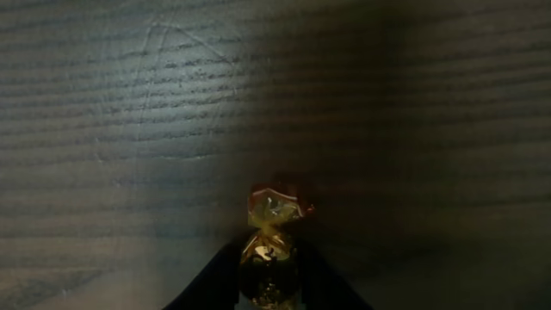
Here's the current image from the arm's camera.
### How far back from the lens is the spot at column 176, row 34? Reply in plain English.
3.1 inches.

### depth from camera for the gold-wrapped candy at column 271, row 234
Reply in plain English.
About 3.2 inches from the camera.

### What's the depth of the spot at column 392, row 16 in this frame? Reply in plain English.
About 3.1 inches.

